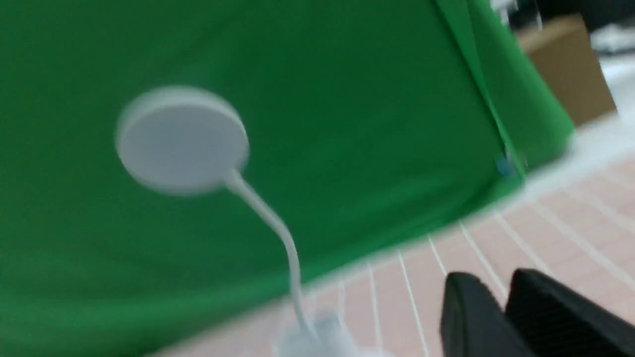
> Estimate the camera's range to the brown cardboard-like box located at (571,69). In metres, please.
0.681 m
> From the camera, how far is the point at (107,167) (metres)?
0.426 m
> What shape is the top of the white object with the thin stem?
Rounded, like a disc
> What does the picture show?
A blurry, tilted view of a large green sheet-like surface, a white round-headed object on a thin curved stem, a brown box in the background, and dark gripper tips at the lower edge.
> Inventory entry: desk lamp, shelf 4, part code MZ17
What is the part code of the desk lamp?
The desk lamp's part code is MZ17.
